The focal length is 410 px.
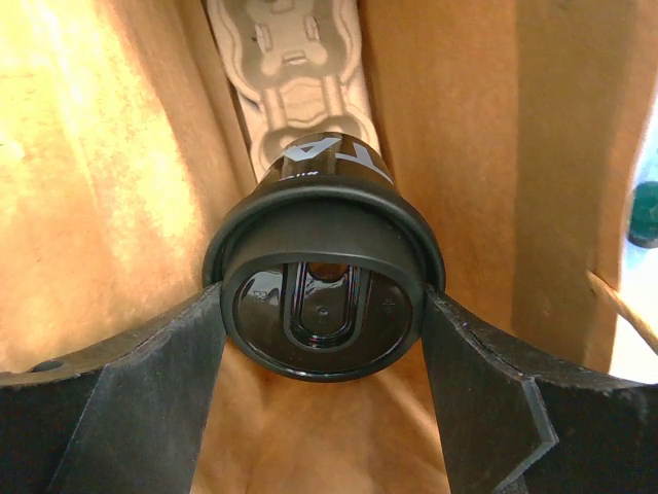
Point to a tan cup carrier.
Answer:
(298, 51)

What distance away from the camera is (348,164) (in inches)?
5.80

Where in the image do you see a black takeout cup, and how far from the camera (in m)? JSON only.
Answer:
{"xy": [321, 237], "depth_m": 0.121}

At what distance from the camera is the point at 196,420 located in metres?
0.12

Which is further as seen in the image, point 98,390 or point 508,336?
point 508,336

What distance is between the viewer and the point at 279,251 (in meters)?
0.12

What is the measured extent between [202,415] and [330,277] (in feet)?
0.19

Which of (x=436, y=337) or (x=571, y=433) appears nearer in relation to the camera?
(x=571, y=433)

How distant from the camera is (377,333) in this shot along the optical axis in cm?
14.3

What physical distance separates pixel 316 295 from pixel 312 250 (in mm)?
25

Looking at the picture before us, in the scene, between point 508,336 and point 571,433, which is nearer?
point 571,433

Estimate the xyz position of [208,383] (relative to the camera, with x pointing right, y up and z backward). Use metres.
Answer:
(-0.041, -0.044, -0.127)

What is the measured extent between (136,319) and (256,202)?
52 mm

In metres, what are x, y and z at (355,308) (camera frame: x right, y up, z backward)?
(0.006, -0.021, -0.137)

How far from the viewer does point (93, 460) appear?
70 mm

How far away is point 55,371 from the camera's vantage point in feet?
0.24

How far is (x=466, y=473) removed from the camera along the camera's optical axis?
0.10m

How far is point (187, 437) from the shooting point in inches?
4.37

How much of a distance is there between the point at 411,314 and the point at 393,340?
0.048 feet
